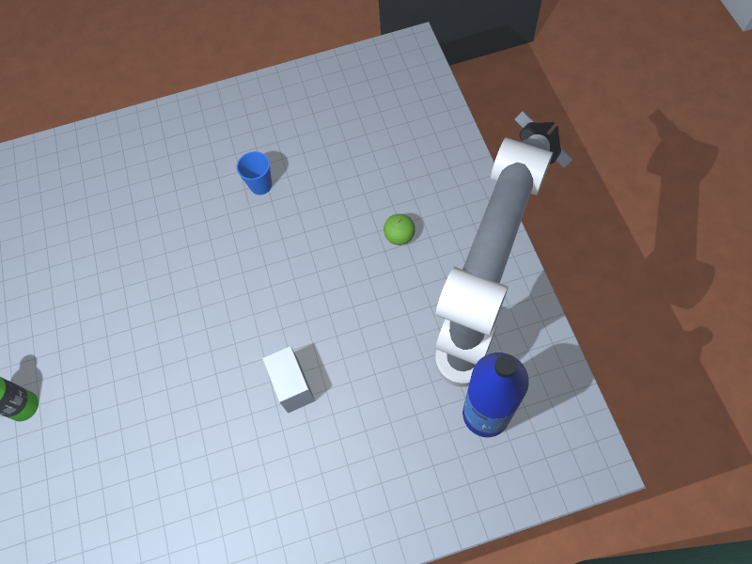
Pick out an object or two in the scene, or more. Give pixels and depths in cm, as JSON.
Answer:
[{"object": "block", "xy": [289, 380], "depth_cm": 120.5}]

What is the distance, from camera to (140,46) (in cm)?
264.2

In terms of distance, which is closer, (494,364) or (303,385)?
(494,364)

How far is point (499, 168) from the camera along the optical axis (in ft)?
3.698

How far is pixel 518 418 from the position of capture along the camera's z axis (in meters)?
1.240

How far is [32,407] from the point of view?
4.219 ft

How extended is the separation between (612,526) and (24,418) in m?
1.483

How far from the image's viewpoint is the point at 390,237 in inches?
53.62

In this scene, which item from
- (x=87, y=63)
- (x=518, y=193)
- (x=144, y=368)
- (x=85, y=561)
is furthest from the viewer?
(x=87, y=63)

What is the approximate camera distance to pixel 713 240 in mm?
2159

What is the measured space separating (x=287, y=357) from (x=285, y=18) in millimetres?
1870

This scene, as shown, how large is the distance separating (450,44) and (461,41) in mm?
39

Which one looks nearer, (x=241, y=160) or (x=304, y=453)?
(x=304, y=453)

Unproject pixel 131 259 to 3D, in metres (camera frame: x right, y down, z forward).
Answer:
(-0.520, -0.047, 1.424)

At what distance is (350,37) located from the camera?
8.523 feet

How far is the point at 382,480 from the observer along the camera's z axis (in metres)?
1.210

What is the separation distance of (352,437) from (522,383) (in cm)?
37.8

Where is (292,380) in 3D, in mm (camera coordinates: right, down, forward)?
(-150, 177, 1205)
